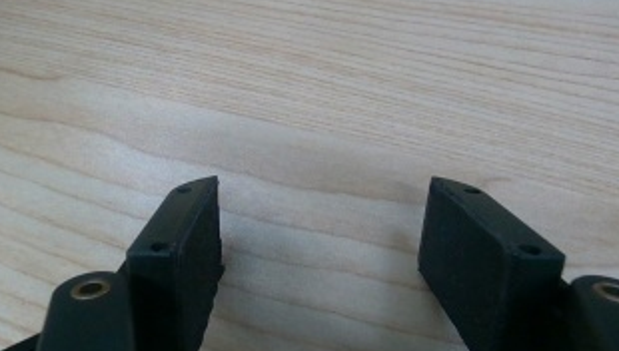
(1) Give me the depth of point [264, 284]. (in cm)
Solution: 11.0
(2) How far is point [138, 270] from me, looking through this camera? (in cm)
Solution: 6.5
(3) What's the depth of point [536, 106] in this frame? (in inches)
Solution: 5.5
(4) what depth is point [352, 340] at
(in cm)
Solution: 10.4
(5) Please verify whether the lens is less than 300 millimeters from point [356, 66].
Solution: yes
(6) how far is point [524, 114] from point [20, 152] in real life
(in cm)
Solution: 15.5
